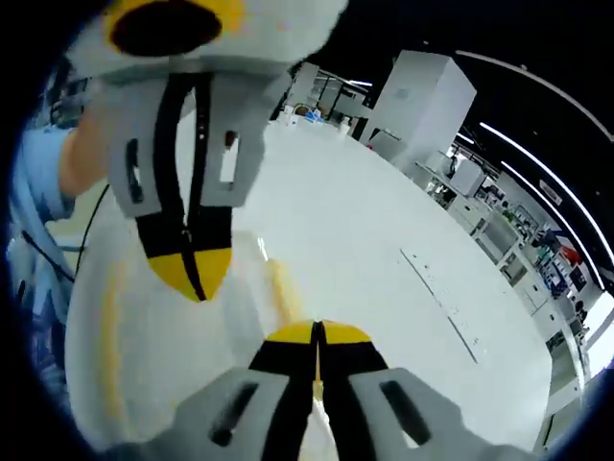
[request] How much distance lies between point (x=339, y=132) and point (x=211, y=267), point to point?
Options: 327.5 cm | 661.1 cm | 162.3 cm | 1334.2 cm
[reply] 162.3 cm
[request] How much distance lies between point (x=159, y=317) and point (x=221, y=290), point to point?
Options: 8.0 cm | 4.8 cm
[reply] 8.0 cm
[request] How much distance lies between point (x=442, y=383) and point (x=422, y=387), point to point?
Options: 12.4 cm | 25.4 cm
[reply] 25.4 cm
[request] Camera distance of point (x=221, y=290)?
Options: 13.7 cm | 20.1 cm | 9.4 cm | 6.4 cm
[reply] 20.1 cm
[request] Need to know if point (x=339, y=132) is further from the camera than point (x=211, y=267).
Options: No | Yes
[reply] Yes
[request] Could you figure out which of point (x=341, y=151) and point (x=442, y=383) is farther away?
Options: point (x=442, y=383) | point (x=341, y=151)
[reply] point (x=341, y=151)
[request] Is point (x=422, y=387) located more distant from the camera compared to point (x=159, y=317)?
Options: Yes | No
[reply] No
